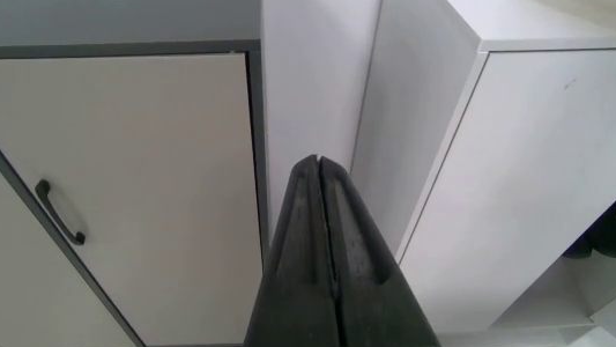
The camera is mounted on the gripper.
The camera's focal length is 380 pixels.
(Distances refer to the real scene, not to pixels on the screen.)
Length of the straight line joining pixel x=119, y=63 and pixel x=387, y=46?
Looks like 13.5 inches.

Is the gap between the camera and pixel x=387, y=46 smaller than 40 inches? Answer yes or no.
Yes

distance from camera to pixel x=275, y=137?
Roughly 26.5 inches.

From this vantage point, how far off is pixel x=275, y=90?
I'd say 23.9 inches.

